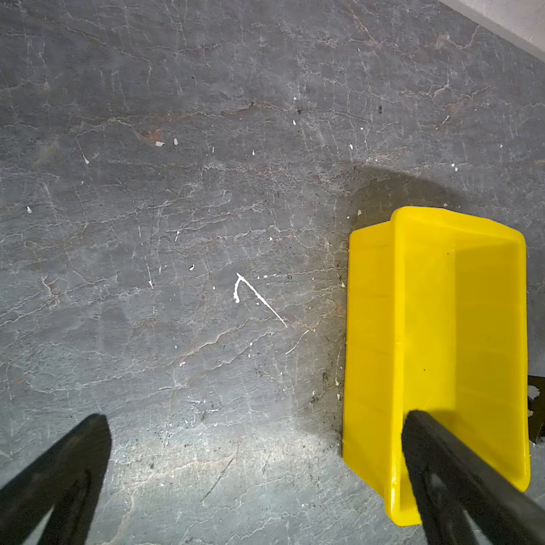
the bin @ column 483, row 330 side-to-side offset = 10.0 in right.
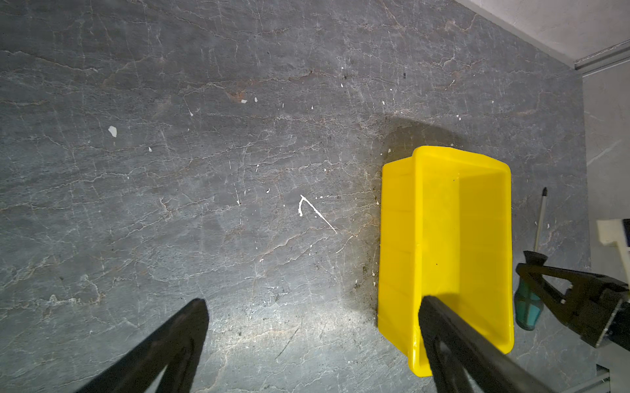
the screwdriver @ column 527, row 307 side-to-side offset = 12.5 in right.
